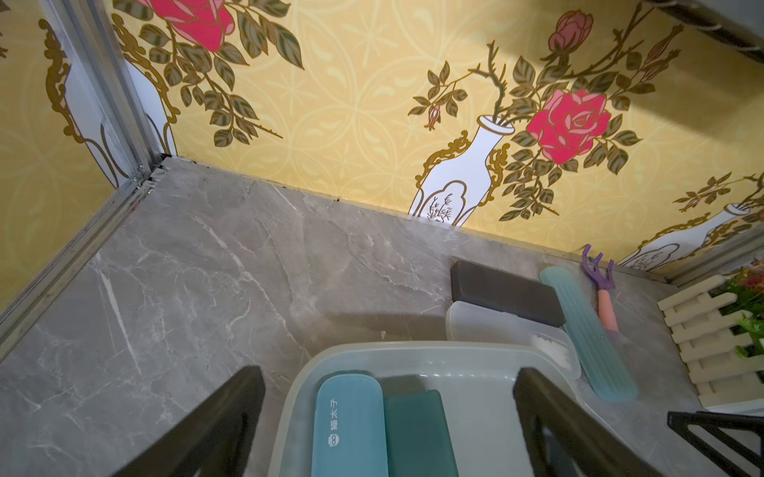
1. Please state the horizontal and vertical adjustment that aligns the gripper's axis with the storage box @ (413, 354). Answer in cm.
Right: 3.6 cm, down: 17.6 cm
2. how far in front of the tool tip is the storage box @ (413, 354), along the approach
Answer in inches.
6.2 in
